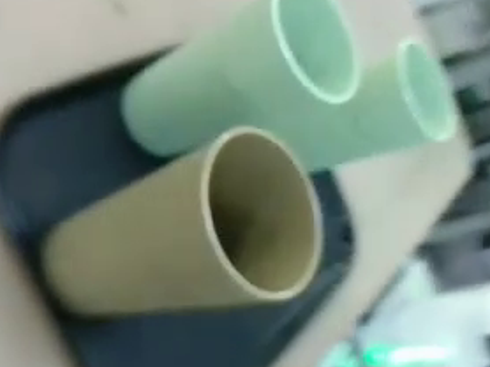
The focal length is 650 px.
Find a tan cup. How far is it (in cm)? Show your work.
Pixel: (108, 258)
Edges: (150, 177), (219, 306)
Apparent size = sqrt((219 - 150)^2 + (306 - 177)^2) = 146 px
Physical size: about 7.2 cm
Distance = focal length * physical size / apparent size = 650 * 7.2 / 146 = 32.1 cm
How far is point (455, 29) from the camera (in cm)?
352.1
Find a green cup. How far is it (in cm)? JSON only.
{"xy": [281, 64], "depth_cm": 37.5}
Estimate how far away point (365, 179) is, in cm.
72.4
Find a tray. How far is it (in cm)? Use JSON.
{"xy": [60, 152], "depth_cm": 40.2}
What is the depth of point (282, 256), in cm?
34.2
